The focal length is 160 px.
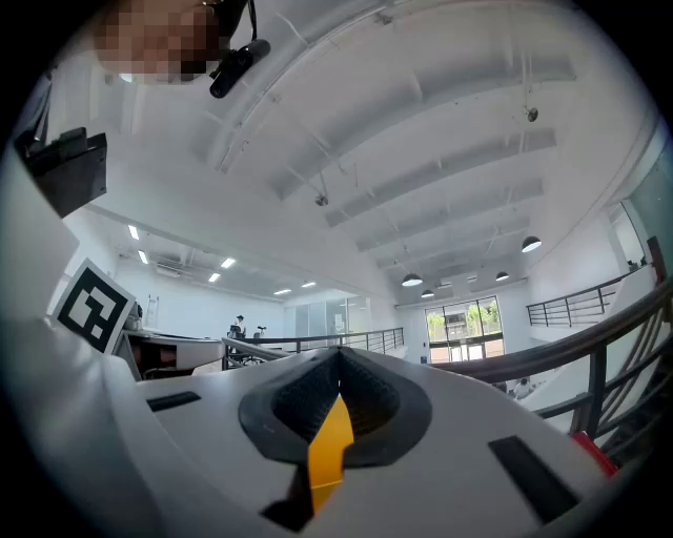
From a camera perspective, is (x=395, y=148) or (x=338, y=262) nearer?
(x=395, y=148)

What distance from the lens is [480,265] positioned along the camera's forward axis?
458.2cm

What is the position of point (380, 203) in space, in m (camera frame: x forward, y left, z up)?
(2.915, -0.775, 1.286)

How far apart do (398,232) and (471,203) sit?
1.905 meters

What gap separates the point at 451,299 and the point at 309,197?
611.0cm

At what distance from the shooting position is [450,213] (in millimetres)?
3212

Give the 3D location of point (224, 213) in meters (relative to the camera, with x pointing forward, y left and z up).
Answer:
(2.011, 1.746, 0.836)

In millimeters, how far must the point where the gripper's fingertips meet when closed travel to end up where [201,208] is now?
2740

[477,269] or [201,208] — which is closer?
[201,208]

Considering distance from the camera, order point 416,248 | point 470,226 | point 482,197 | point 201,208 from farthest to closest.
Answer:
point 416,248 > point 470,226 > point 482,197 > point 201,208

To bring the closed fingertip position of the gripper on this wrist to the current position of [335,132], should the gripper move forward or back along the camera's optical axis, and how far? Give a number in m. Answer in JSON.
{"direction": "forward", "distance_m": 1.711}

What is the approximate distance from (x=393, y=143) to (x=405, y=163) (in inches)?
17.53

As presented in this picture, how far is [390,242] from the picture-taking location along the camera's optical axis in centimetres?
404.4

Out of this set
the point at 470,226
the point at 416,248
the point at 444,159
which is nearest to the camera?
the point at 444,159

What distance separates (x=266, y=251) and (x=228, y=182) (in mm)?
1317

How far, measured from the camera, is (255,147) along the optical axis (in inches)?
71.95

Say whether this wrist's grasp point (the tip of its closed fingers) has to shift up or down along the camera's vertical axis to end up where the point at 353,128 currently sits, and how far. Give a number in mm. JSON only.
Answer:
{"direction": "up", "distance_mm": 1985}

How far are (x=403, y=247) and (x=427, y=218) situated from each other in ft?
3.772

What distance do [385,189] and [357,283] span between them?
243.4 cm

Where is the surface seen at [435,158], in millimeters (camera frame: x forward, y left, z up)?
(2140, -1629, 1899)

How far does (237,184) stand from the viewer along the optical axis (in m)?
2.158

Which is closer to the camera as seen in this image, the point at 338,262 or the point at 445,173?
the point at 445,173

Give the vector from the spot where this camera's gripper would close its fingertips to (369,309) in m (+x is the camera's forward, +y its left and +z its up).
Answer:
(4.877, -0.950, -1.251)

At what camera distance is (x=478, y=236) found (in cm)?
353.1

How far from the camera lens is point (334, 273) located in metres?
3.684

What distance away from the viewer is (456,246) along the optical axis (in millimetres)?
3896

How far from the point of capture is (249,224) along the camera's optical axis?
7.583ft
